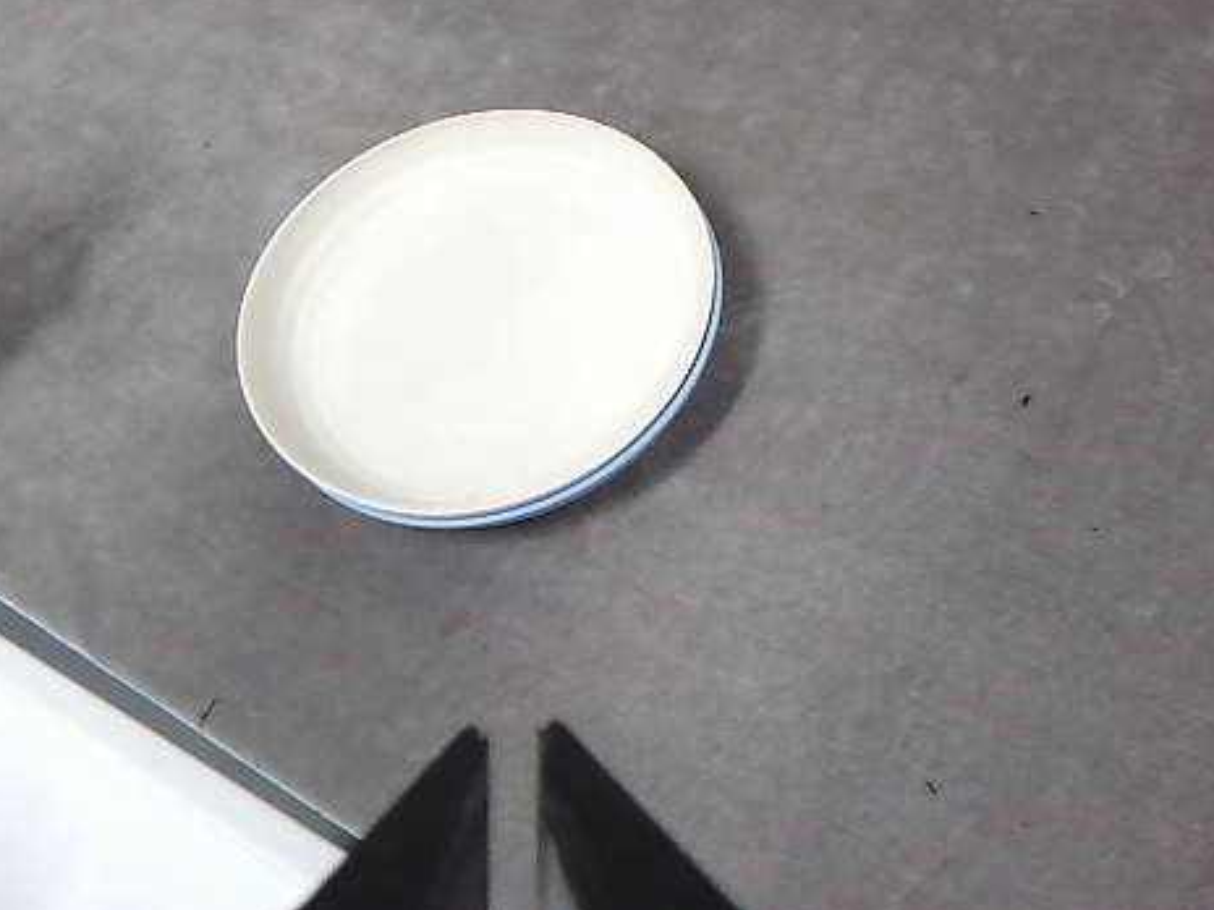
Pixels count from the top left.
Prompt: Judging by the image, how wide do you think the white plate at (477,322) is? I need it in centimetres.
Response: About 19.8 centimetres

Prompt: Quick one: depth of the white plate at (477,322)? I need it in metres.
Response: About 0.508 metres

